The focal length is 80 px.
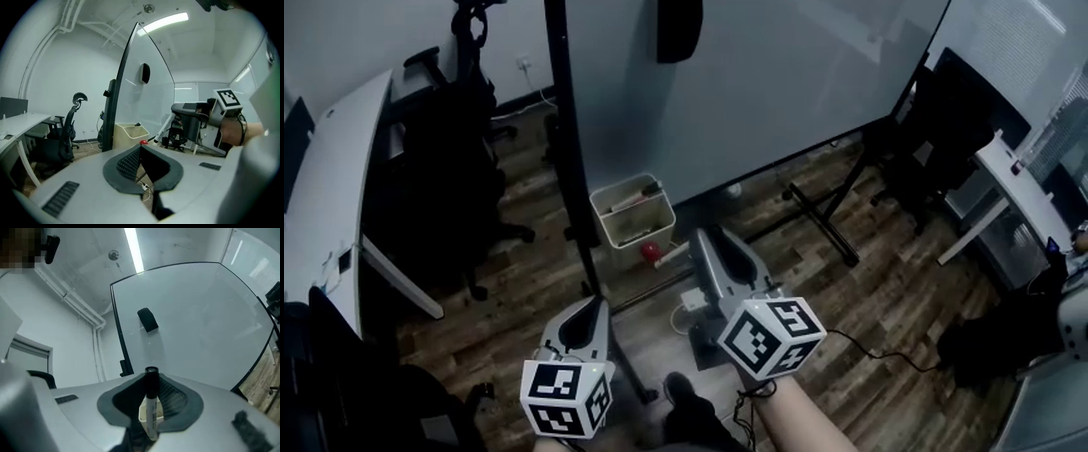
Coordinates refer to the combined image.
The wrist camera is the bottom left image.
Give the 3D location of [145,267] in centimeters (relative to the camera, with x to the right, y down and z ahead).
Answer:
(9.8, -211.6, 179.5)

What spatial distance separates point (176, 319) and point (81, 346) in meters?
2.139

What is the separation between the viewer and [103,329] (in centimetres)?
263.7

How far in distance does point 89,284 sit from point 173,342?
108.13 inches

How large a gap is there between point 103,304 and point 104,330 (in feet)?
3.196

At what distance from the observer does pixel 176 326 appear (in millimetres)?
306

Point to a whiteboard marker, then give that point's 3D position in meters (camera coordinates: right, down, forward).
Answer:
(151,405), at (0.014, 0.099, 0.101)

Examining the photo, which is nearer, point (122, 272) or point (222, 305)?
point (222, 305)

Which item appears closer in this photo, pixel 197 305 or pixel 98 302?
pixel 197 305

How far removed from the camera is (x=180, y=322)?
0.305 meters

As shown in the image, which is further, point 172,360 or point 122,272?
point 122,272

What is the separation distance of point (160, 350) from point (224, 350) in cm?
28.0

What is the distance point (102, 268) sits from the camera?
155.7 centimetres

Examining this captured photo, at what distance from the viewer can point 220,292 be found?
290 mm

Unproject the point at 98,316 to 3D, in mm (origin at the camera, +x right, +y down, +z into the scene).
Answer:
(-1253, -692, 2221)

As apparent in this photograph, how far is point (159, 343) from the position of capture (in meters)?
0.304

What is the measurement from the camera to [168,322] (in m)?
0.320

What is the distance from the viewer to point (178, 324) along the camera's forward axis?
0.306 metres
